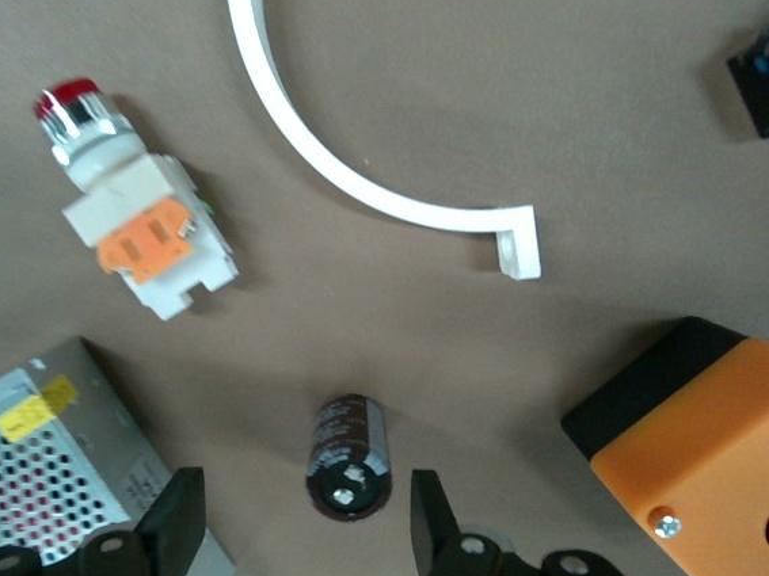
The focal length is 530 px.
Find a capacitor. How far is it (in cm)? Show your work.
Location: (350, 457)
Endpoints: (309, 458), (388, 458)
Span in the image = 388 − 309 = 79 px
Physical span ≈ 2.7 cm
Depth = focal length × physical span / span in the image = 530 × 2.7 / 79 = 18.1 cm
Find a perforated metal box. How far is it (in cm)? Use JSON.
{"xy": [10, 484], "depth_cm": 19.0}
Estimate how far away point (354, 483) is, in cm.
17.6
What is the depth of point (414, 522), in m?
0.153
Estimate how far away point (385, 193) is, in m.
0.175
